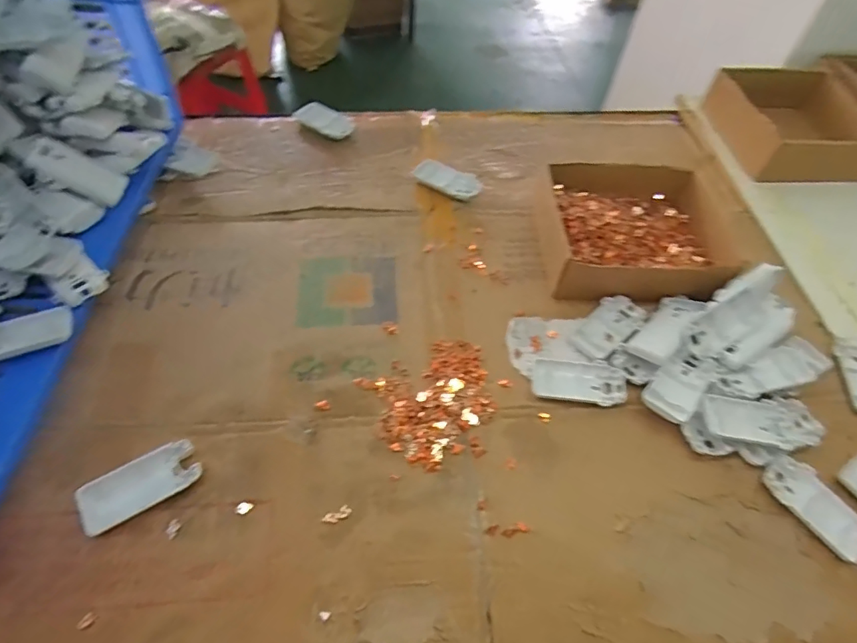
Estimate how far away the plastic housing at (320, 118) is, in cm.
81.1
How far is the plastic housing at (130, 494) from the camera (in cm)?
45.1
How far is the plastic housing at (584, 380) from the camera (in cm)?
54.4
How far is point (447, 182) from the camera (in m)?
0.702
